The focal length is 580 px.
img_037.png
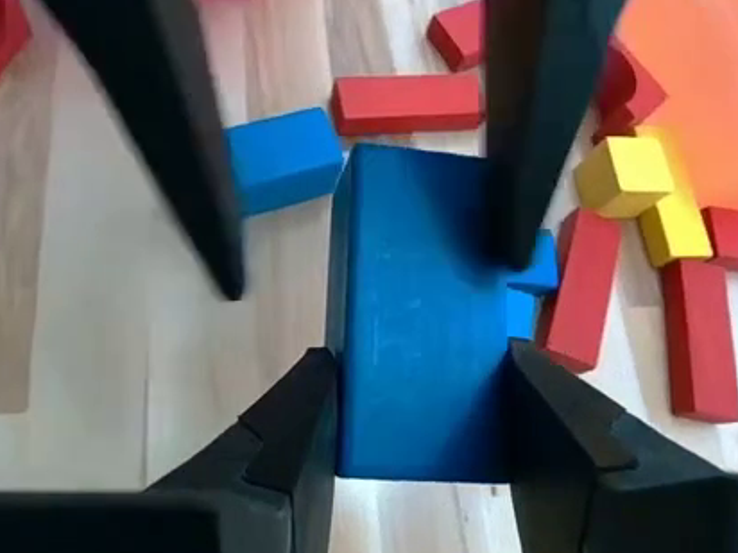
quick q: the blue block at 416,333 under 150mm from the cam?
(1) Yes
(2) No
1
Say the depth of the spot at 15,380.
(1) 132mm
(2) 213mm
2
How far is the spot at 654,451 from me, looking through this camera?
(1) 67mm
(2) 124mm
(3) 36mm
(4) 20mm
1
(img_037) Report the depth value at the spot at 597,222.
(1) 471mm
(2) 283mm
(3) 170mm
2
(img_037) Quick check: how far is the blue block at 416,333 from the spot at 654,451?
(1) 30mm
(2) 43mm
2
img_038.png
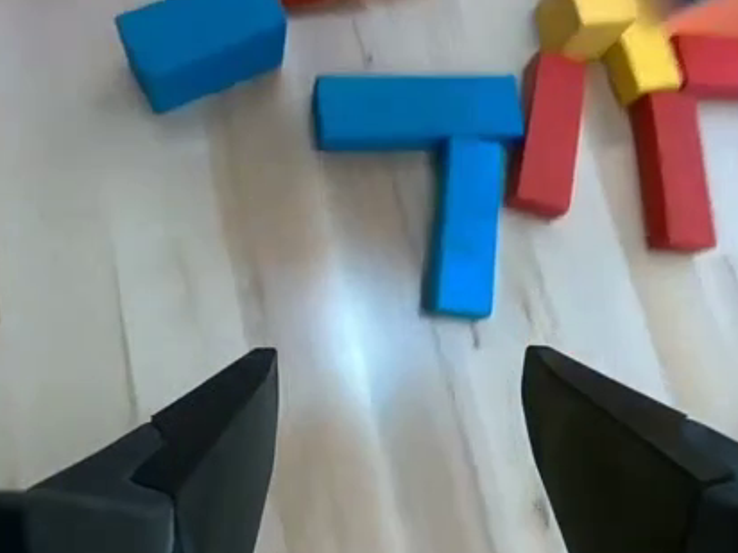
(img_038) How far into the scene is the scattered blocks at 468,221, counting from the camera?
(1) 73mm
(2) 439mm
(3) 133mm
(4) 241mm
4
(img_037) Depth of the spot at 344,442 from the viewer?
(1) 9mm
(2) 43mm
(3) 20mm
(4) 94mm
4
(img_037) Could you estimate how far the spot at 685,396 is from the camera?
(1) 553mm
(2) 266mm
2
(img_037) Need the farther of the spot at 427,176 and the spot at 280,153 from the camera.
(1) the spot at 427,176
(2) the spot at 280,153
2
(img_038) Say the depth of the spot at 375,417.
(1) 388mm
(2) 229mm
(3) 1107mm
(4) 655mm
2
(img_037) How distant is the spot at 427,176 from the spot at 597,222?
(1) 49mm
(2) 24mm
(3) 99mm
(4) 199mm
4
